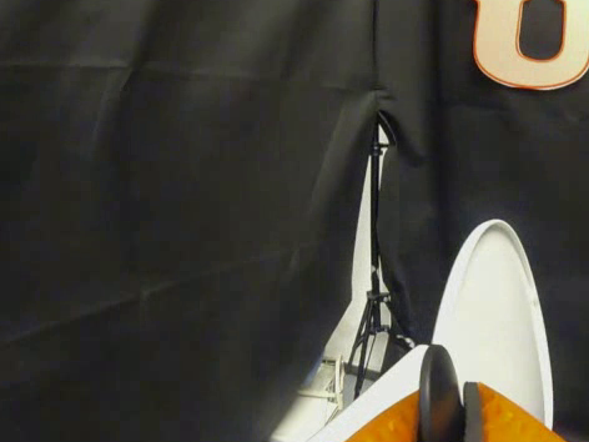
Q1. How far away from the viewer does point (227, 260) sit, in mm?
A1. 842 mm

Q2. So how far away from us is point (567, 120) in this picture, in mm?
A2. 787 mm

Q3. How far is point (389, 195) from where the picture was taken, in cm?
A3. 121.9 cm

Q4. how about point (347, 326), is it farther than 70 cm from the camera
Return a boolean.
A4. true

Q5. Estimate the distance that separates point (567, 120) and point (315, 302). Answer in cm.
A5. 85.5 cm

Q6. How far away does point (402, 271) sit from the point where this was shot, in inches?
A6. 50.0 in

